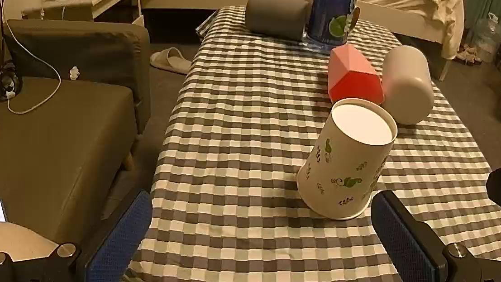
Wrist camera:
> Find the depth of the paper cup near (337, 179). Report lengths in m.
Estimated at 0.194m.
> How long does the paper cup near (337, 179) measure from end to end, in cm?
About 9.9cm.
